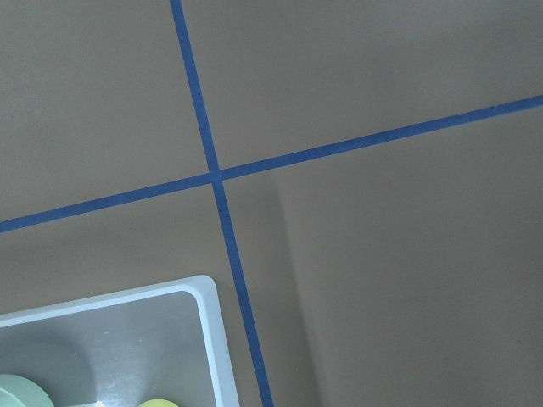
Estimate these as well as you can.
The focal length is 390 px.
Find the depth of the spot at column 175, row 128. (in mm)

~368 mm

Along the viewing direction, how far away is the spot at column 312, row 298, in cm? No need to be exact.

~37 cm

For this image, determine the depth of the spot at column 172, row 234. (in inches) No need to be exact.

~14 in

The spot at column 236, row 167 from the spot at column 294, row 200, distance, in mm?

~63 mm

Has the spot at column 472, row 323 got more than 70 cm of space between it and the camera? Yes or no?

no

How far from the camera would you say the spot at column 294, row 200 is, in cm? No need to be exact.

~37 cm

